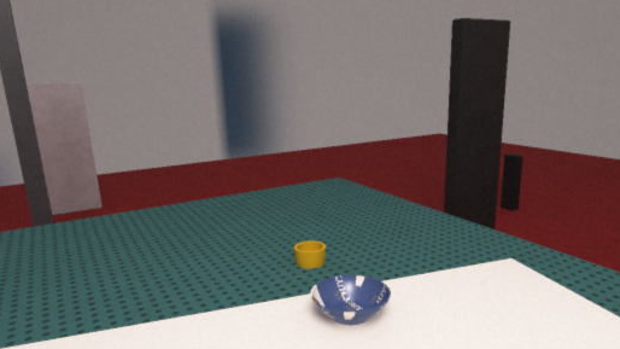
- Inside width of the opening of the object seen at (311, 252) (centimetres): 3.8 cm
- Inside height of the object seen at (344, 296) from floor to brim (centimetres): 2.5 cm
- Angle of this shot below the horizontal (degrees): 13°
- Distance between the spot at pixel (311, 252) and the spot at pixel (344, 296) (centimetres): 11.3 cm
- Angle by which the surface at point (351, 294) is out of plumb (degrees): 44°
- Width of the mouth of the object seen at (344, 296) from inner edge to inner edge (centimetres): 8.7 cm
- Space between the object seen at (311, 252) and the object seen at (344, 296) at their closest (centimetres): 9.6 cm
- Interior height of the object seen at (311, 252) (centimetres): 2.3 cm
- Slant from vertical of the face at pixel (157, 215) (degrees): 90°
